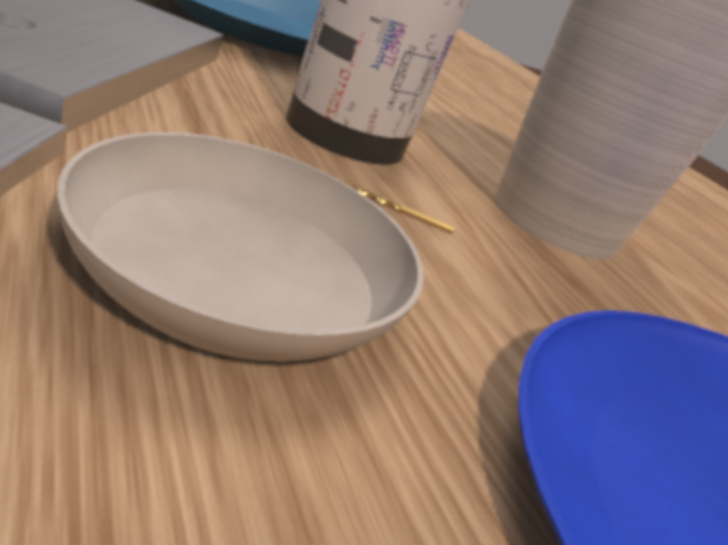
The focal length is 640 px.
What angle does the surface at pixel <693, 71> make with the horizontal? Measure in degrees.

around 86°

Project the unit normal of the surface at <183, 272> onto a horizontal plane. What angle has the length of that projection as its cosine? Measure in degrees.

around 90°

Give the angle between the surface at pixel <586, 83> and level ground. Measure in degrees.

around 85°

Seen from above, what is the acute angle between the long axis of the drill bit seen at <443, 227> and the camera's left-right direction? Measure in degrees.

around 12°

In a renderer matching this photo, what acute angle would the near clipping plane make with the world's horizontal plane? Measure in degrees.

around 61°

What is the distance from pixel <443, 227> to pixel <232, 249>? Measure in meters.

around 0.11 metres

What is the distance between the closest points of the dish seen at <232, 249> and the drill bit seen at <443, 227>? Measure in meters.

around 0.04 metres

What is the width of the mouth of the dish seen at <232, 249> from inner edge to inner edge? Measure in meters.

around 0.10 metres

